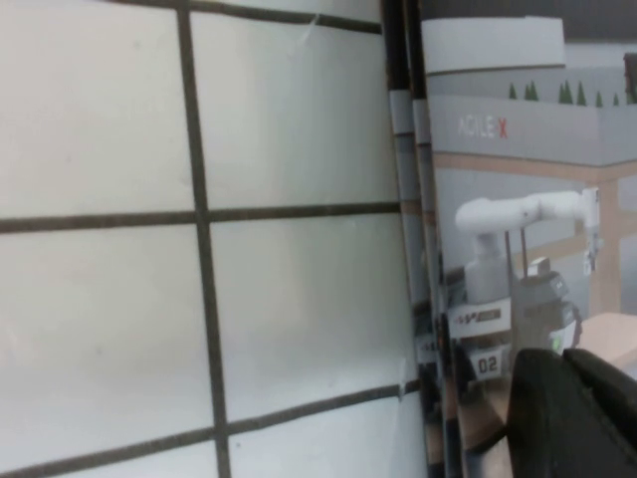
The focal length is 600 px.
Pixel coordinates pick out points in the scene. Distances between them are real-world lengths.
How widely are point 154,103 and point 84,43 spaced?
2.0cm

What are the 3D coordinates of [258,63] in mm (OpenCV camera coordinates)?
(-15, -49, 160)

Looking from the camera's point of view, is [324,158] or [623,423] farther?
[324,158]

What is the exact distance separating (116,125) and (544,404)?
0.11 meters

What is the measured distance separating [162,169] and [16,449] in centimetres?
7.1

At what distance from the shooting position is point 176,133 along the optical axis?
14.8 centimetres

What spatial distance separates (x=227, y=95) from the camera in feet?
0.51

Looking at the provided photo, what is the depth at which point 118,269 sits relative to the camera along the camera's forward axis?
144mm

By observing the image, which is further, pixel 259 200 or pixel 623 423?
pixel 259 200

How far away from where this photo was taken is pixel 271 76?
6.36 inches

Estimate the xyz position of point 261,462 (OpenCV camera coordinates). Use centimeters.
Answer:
(-1.4, 5.7, 15.9)

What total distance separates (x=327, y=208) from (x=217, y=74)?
4.6 centimetres

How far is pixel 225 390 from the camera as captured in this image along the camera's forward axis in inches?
6.13

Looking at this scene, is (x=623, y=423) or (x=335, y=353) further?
(x=335, y=353)

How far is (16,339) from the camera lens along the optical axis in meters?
0.14

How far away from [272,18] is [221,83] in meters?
0.02

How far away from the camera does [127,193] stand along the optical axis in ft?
0.47

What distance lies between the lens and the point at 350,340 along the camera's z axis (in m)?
0.17

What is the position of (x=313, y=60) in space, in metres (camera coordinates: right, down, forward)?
(-0.001, -0.052, 0.167)

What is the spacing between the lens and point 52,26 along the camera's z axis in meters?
0.14
